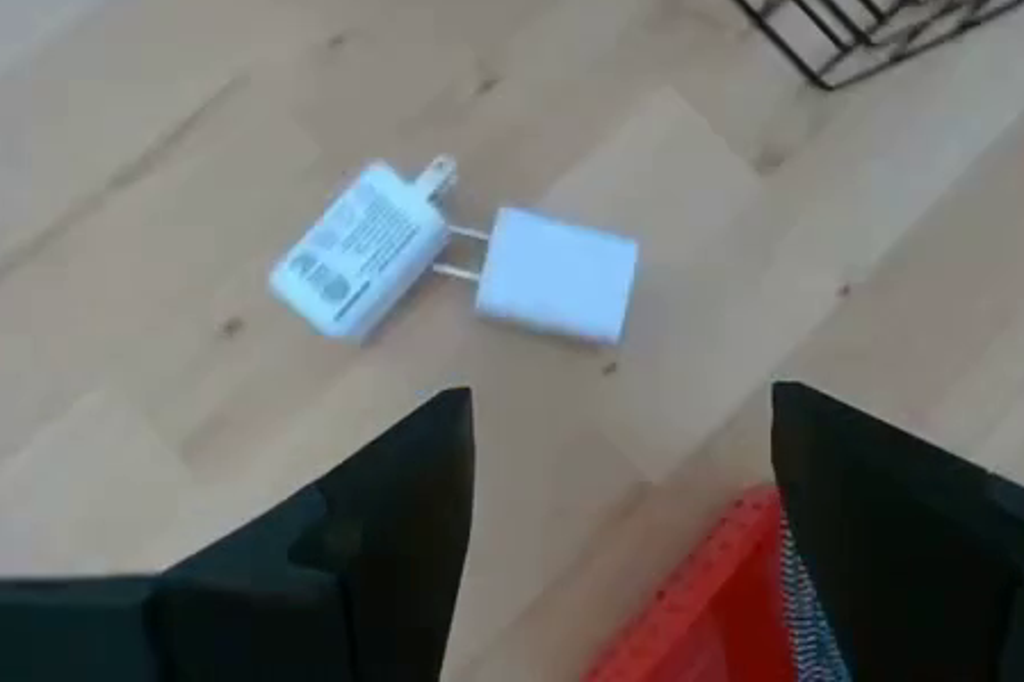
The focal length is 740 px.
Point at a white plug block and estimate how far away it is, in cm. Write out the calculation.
Pixel: (555, 283)
Opposite edges: (486, 258), (627, 295)
Apparent size = sqrt((627 - 486)^2 + (295 - 258)^2) = 146 px
True size ≈ 4.3 cm
Depth = focal length * true size / apparent size = 740 * 4.3 / 146 = 21.8 cm
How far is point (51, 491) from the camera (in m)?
0.220
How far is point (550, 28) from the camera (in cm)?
25.5
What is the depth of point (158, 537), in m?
0.221
